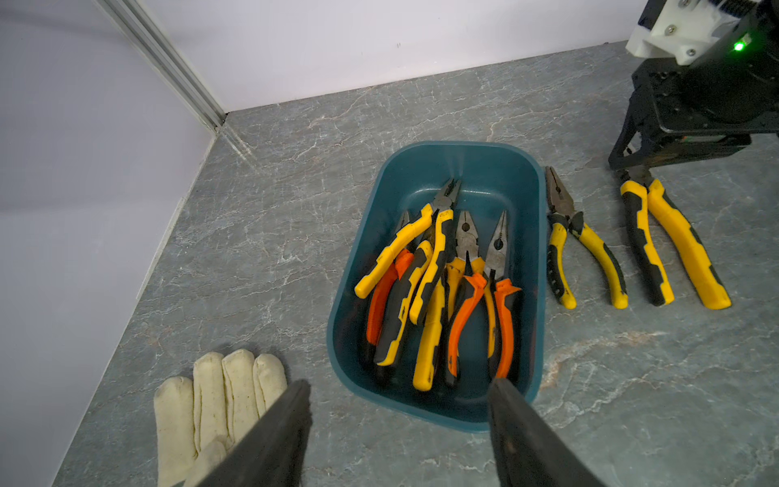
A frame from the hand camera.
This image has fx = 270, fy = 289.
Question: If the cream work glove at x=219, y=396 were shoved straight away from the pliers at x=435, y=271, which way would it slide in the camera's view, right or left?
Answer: left

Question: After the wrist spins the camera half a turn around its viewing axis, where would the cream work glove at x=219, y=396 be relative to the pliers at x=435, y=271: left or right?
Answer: right

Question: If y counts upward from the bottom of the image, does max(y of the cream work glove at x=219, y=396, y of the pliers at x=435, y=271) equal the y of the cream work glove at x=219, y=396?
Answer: no

